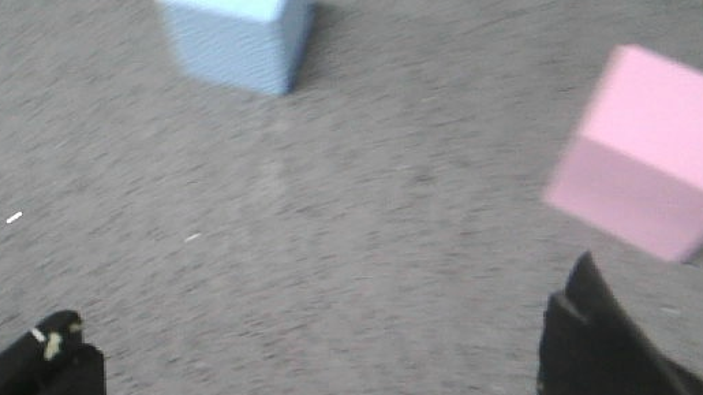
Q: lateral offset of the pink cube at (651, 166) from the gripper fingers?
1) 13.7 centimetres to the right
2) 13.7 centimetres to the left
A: 1)
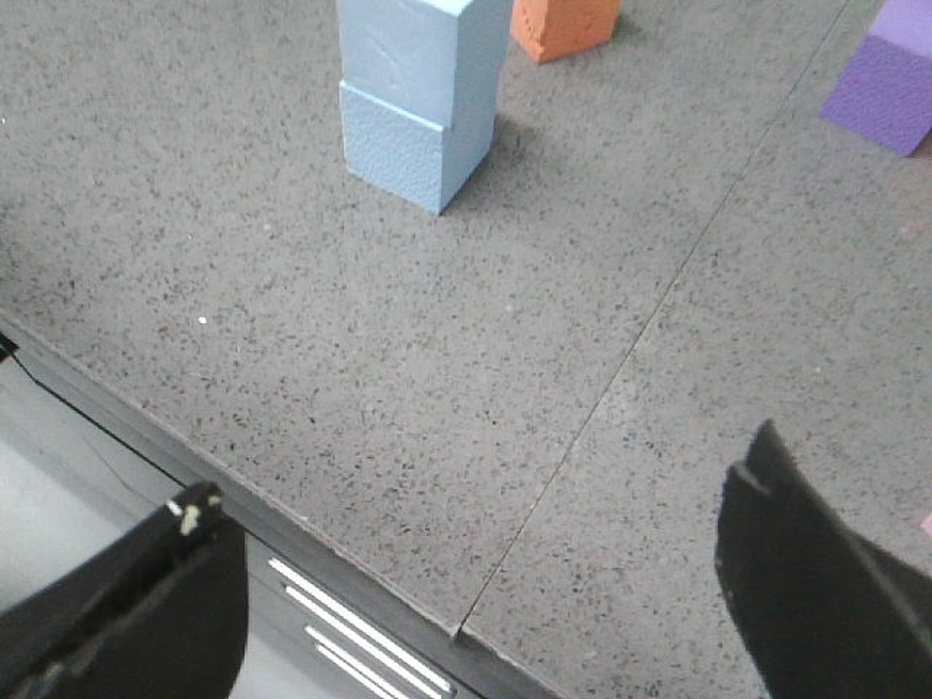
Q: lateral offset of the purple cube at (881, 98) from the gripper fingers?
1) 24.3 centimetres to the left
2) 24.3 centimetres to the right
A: 2)
